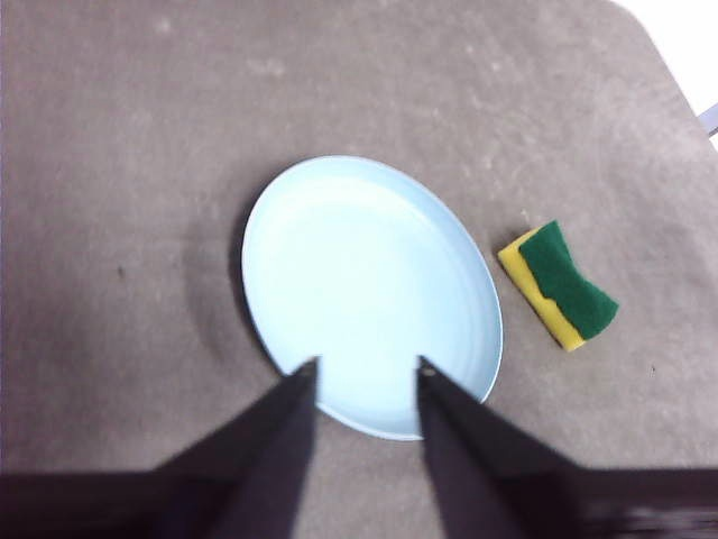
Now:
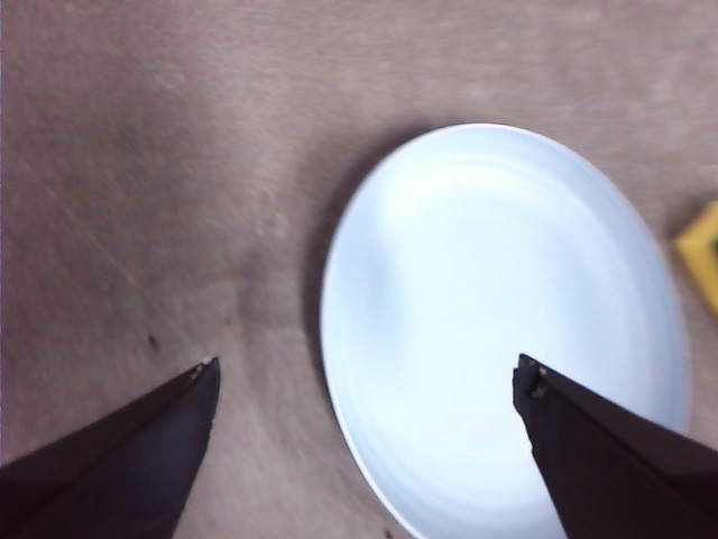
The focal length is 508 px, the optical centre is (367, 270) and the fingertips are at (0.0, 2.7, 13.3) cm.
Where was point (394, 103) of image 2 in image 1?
[295, 149]
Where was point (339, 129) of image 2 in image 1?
[257, 160]
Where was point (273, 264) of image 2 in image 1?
[208, 234]
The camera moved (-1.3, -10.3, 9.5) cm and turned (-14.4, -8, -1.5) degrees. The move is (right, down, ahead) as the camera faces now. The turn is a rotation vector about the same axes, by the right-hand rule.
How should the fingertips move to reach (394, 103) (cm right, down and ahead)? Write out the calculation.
Match in image 1: (295, 149)
Lens distortion: small
Without the rotation = (295, 149) rotated by (14.4, 8, 1.5) degrees = (368, 3)
Disparity in y = 3 - 103 = -100 px
Pixels from centre = 3 - 270 = -267 px
Depth = (focal length · move down - pixels from centre · move ahead) / disparity = (508 · (-10.3) - (-267) · 9.5) / (-100) = (-5232.4 - (-2536.5)) / (-100) = -2695.9 / (-100) = 27.0 cm
Right of the camera = (x - centre x) · depth / focal length = (394 - 367) · 27.0 / 508 = 1.4 cm
Down from the camera = (y - centre y) · depth / focal length = (103 - 270) · 27.0 / 508 = -8.9 cm
From the fingertips = (right, down, depth) - fingertips = (1.4, -8.9, 27.0) - (0.0, 2.7, 13.3) = (1.4, -11.6, 13.7) cm
Between the fingers? no
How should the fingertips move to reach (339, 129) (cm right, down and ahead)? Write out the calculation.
Match in image 1: (257, 160)
Lens distortion: small
Without the rotation = (257, 160) rotated by (14.4, 8, 1.5) degrees = (328, 17)
Disparity in y = 17 - 129 = -112 px
Pixels from centre = 17 - 270 = -253 px
Depth = (focal length · move down - pixels from centre · move ahead) / disparity = (508 · (-10.3) - (-253) · 9.5) / (-112) = (-5232.4 - (-2403.5)) / (-112) = -2828.9 / (-112) = 25.3 cm
Right of the camera = (x - centre x) · depth / focal length = (339 - 367) · 25.3 / 508 = -1.4 cm
Down from the camera = (y - centre y) · depth / focal length = (129 - 270) · 25.3 / 508 = -7.0 cm
From the fingertips = (right, down, depth) - fingertips = (-1.4, -7.0, 25.3) - (0.0, 2.7, 13.3) = (-1.4, -9.7, 12.0) cm
Between the fingers? no
